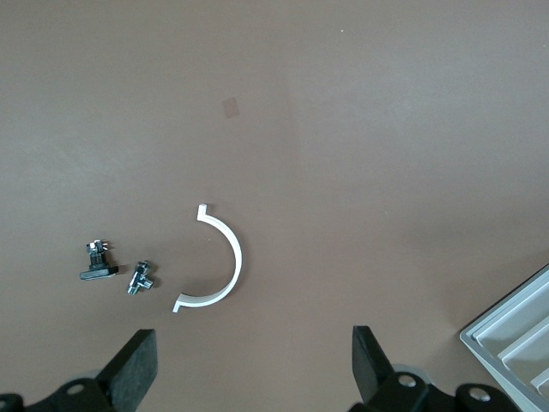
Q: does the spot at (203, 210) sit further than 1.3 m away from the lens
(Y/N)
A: N
